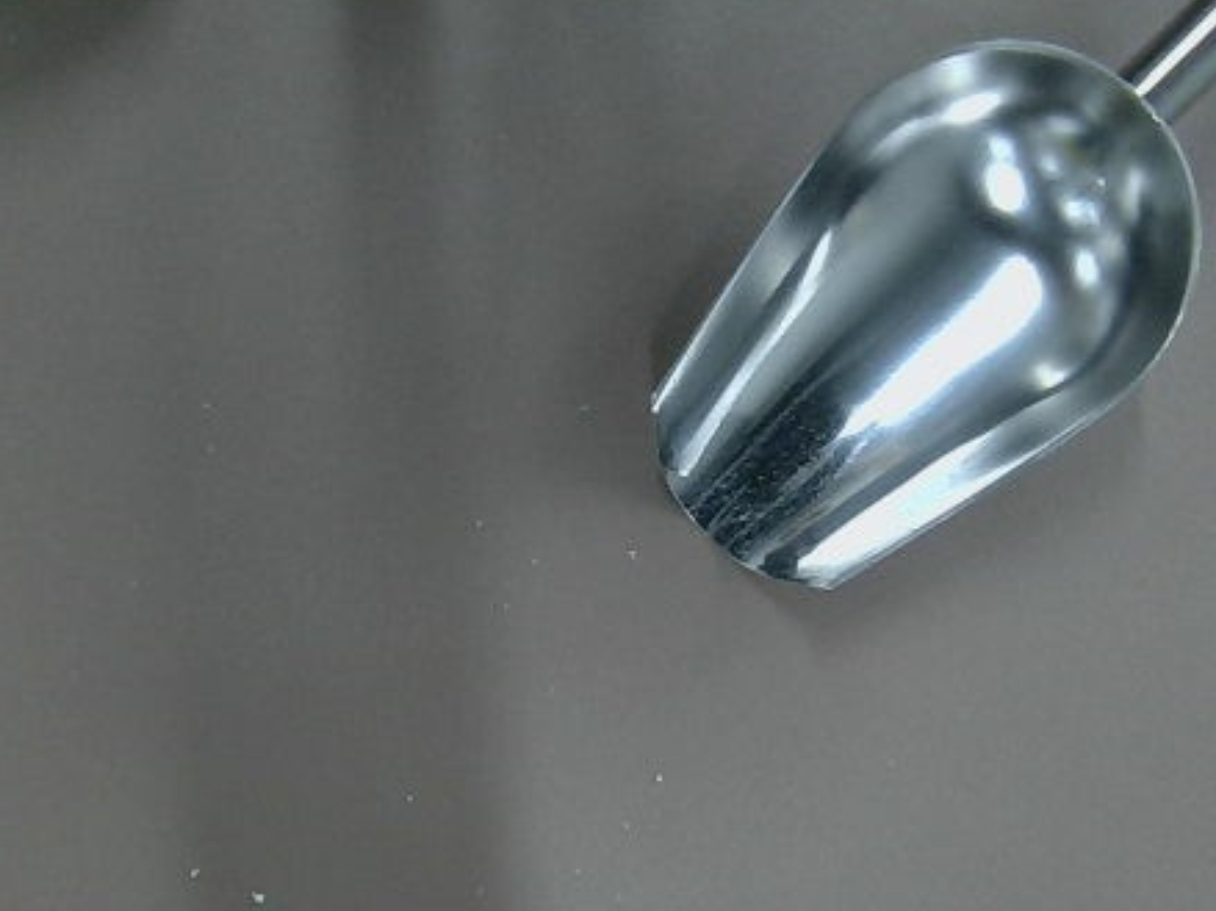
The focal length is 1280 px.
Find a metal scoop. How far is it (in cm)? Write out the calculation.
Pixel: (970, 272)
Endpoints: (852, 114), (1154, 356)
Size in the image = √((1154 − 852)² + (356 − 114)²) = 387 px
Real size ≈ 9.8 cm
Distance = focal length × real size ÷ size in the image = 1280 × 9.8 ÷ 387 = 32.4 cm
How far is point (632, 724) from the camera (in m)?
0.362
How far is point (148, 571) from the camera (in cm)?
36.2
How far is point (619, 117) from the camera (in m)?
0.358
